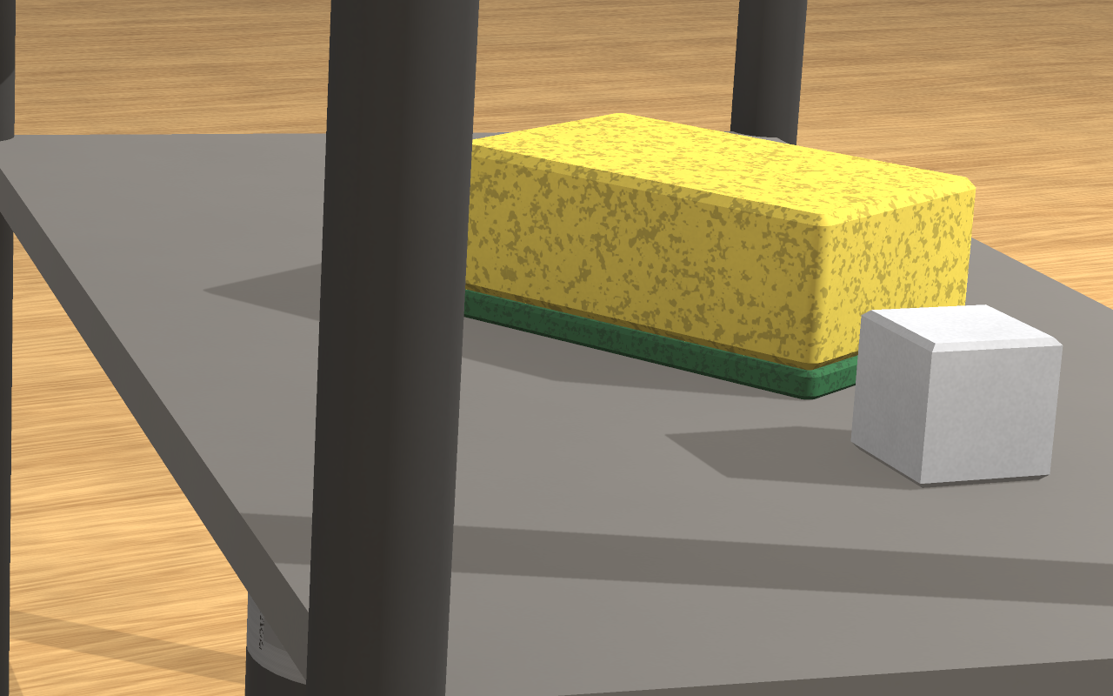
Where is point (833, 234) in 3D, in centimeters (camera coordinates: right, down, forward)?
(5.6, -2.3, 60.4)

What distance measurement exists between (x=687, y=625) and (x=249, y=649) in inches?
14.39

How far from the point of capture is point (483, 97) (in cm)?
212.1

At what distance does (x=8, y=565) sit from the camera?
86.2 centimetres

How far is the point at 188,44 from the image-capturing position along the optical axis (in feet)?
7.447

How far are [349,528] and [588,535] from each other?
10.6cm

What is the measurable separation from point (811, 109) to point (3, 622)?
53.19 inches

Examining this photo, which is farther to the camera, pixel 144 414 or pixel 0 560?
pixel 0 560

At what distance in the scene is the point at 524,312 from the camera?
2.138ft

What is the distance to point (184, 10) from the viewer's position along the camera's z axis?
95.97 inches

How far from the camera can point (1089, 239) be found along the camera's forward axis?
1.767 metres

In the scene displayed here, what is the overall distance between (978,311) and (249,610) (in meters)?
0.309

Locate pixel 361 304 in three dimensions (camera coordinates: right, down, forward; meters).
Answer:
(-0.027, -0.006, 0.411)

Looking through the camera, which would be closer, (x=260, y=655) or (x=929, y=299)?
(x=929, y=299)

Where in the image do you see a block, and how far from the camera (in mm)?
(956,395), 553 mm

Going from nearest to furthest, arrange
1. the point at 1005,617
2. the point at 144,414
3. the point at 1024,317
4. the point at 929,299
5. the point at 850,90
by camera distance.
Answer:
the point at 1005,617 → the point at 144,414 → the point at 929,299 → the point at 1024,317 → the point at 850,90

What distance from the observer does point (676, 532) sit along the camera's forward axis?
20.60 inches

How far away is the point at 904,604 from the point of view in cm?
49.3
